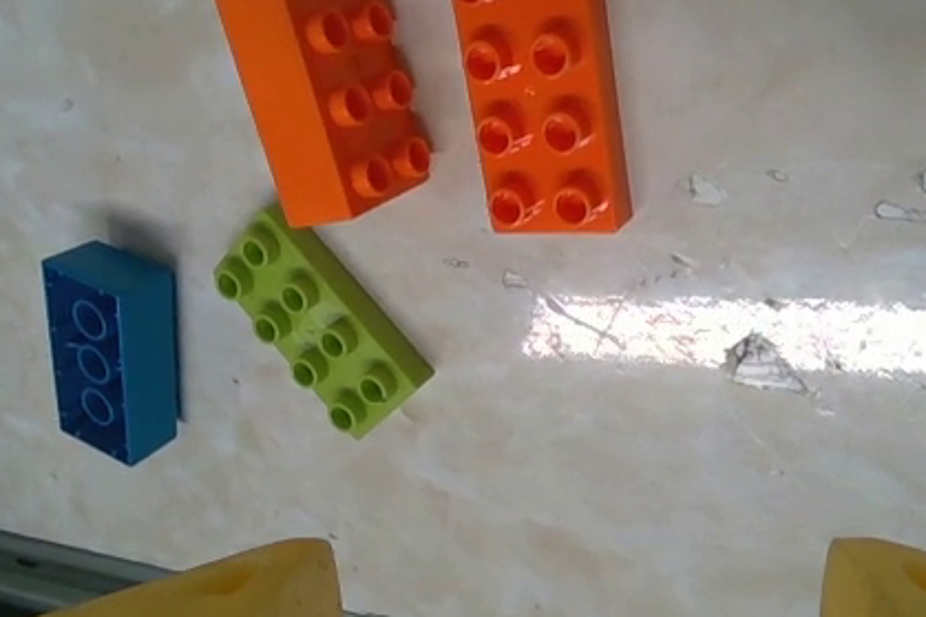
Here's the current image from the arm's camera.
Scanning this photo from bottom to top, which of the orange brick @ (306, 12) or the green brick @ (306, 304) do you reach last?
The orange brick
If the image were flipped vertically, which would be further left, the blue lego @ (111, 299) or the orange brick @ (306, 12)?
The blue lego
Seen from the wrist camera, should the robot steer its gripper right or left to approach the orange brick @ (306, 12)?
Left
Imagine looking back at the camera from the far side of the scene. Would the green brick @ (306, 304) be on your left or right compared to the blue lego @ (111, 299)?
Left
